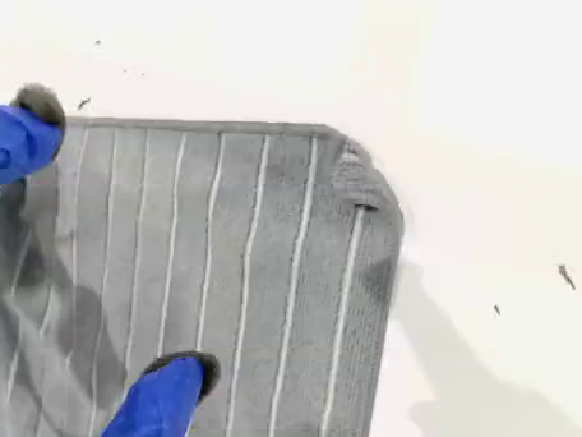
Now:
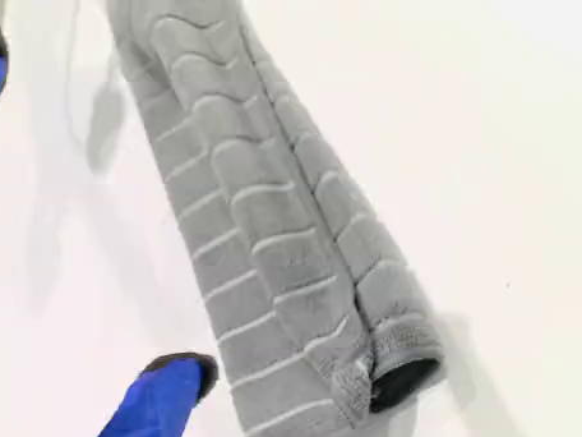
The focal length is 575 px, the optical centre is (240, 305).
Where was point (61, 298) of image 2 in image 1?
out of view
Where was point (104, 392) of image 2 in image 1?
out of view
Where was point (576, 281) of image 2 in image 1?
out of view
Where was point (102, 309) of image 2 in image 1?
out of view
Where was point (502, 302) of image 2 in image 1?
out of view
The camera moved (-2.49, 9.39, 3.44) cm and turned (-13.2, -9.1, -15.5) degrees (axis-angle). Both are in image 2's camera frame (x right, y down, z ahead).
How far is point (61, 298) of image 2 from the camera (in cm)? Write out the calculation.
Match in image 1: out of view, so can't triangulate
Depth: about 42.0 cm
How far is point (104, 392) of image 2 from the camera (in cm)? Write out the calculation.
Match in image 1: out of view, so can't triangulate
Depth: about 38.7 cm
